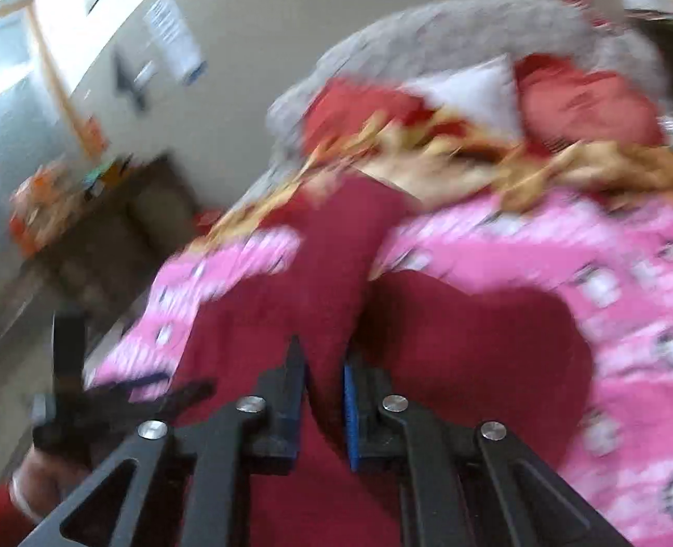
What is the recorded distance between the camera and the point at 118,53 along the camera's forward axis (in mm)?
1244

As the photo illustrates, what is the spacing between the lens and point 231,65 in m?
1.192

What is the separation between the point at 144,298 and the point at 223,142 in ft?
4.252

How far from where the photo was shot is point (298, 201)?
0.493 meters

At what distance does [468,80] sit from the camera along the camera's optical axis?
635mm

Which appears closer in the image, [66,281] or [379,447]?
[379,447]

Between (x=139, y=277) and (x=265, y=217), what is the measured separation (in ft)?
7.527

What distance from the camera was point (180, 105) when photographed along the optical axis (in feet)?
4.667

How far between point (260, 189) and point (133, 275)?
6.082ft

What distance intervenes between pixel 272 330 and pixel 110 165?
1.821m

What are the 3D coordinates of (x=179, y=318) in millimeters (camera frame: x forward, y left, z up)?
(478, 256, -75)

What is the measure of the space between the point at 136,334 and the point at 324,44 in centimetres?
118.6

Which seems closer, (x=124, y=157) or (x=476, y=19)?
(x=476, y=19)

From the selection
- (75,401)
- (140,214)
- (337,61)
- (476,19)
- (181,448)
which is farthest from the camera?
(140,214)

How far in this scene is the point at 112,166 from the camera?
4.866ft

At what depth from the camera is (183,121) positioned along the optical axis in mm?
1488

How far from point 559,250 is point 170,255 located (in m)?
2.561

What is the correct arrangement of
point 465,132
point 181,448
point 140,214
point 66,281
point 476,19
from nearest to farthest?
point 181,448
point 465,132
point 476,19
point 66,281
point 140,214

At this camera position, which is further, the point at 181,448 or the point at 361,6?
the point at 361,6

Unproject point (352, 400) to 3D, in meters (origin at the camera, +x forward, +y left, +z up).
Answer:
(0.083, -0.005, -0.035)

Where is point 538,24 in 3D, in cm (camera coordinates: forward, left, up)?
(52.2, -55.0, 65.1)

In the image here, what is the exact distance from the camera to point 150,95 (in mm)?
1418

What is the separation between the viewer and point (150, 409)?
7.41 inches
